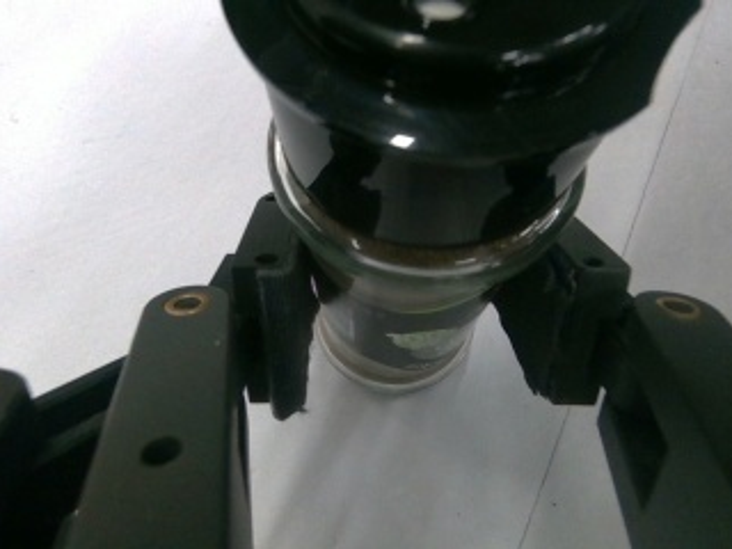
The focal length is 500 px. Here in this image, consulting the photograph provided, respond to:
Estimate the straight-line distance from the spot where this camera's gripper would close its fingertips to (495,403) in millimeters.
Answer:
51

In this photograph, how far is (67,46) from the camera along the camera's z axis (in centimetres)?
17.8

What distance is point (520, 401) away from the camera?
128mm

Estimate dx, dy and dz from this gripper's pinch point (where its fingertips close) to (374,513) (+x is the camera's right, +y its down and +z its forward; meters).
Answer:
(-0.004, 0.061, 0.010)

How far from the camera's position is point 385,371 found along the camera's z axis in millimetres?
104

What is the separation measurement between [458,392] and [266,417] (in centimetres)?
5.0

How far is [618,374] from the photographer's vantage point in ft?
0.202

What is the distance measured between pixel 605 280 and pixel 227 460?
5.2 centimetres

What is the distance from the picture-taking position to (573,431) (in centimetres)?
12.4

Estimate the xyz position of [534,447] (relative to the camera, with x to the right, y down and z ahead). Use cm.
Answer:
(4.2, 4.3, 12.3)

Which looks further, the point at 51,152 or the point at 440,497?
the point at 51,152

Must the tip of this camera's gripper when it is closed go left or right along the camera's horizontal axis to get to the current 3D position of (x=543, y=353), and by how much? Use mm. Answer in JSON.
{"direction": "right", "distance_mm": 20}

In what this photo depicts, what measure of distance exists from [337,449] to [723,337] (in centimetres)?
9.1

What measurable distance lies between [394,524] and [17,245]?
132 mm

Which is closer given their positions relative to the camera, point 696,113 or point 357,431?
point 357,431

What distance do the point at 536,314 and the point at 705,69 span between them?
6.28 inches

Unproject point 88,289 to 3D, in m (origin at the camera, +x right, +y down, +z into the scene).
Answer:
(-0.078, 0.004, 0.141)

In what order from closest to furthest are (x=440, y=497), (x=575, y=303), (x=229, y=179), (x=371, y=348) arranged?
(x=575, y=303) < (x=371, y=348) < (x=440, y=497) < (x=229, y=179)

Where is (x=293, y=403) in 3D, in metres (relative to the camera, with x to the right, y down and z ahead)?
(-0.011, 0.020, 0.076)

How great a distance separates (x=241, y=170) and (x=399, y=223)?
0.118 metres

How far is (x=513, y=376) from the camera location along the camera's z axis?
0.130m

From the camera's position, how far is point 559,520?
0.116 m

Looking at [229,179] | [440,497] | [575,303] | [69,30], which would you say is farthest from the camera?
[69,30]

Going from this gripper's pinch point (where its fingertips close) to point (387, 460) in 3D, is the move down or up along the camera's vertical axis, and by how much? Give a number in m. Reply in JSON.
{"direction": "down", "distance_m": 0.050}

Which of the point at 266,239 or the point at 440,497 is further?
the point at 440,497

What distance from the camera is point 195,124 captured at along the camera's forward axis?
6.47 inches

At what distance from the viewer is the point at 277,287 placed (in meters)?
0.066
